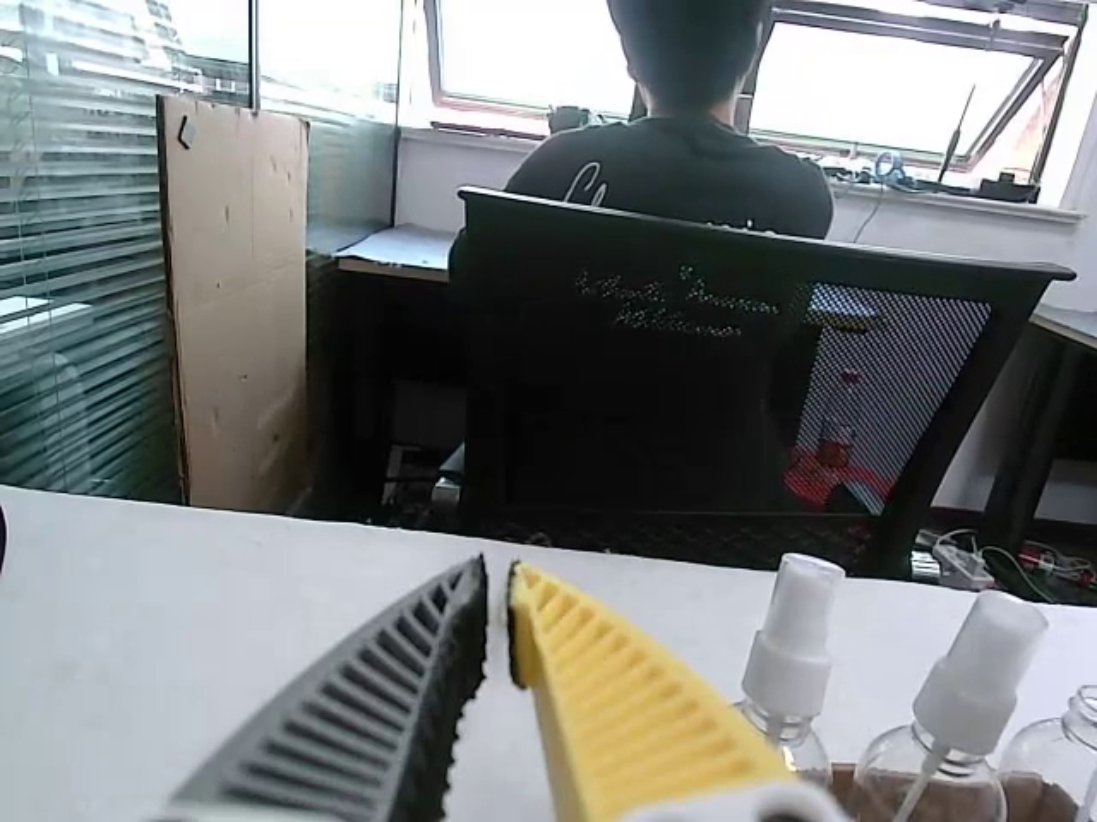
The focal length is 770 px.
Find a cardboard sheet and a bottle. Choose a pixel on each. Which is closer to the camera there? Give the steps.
Cardboard sheet: pixel (233, 163), depth: about 109.5 cm
Bottle: pixel (785, 675), depth: about 21.8 cm
Depths: 21.8 < 109.5
Closer: bottle
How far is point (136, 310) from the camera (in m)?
0.949
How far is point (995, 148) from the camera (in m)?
2.193
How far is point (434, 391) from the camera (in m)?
2.089
